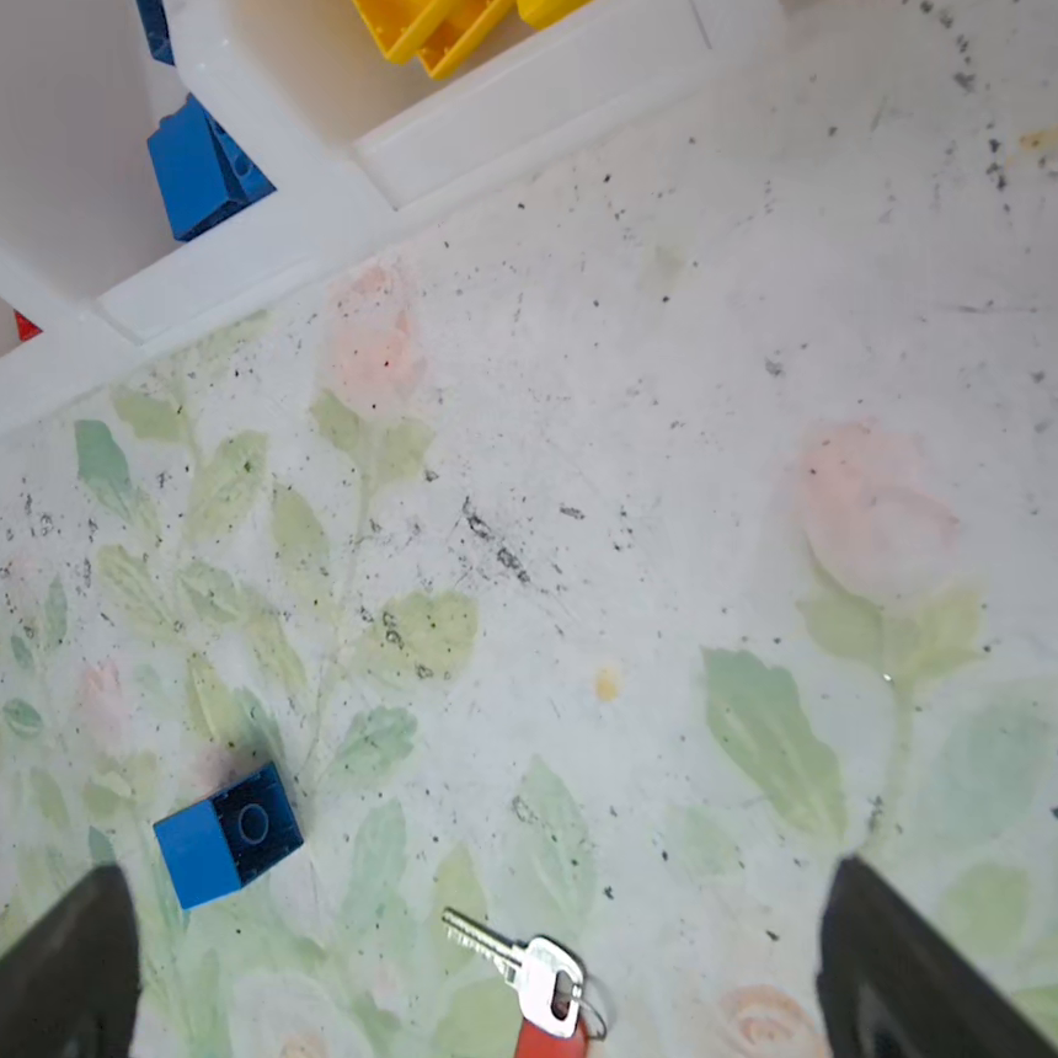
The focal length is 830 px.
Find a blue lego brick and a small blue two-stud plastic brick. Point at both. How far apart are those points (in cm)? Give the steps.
Blue lego brick: at (192, 181), depth ≈ 29.3 cm
Small blue two-stud plastic brick: at (224, 837), depth ≈ 29.3 cm
Offset across the image ≈ 21.7 cm
Depth offset = 29.3 − 29.3 = 0.0 cm
Straight-line distance = √(offset across the image² + depth offset²) = √(21.7² + 0.0²) = 21.7 cm
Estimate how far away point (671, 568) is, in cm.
22.9
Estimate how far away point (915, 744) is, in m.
0.199
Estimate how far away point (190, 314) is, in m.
0.275
